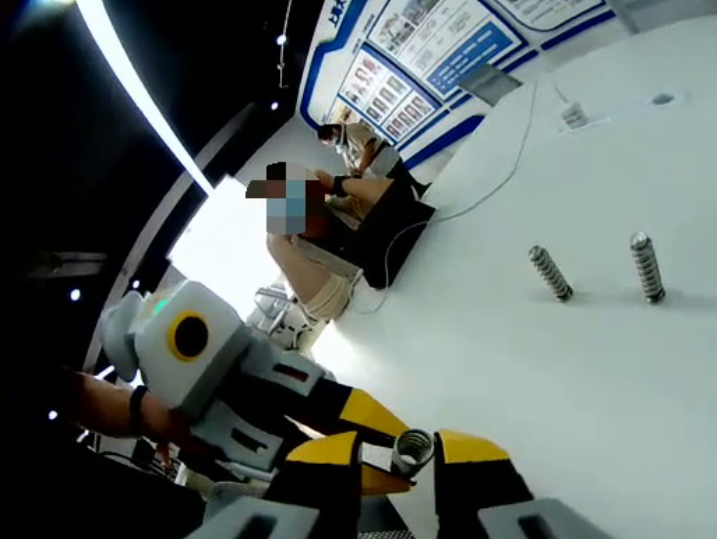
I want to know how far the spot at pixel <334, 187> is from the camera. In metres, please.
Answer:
0.768 metres
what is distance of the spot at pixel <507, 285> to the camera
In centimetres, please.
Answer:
28.1 centimetres
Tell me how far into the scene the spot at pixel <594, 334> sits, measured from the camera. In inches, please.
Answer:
6.2 inches
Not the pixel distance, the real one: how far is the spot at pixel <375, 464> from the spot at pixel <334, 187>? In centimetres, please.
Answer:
66.6 centimetres
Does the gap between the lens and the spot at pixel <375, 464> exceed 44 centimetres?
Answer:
no
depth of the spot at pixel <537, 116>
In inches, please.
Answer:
20.1 inches
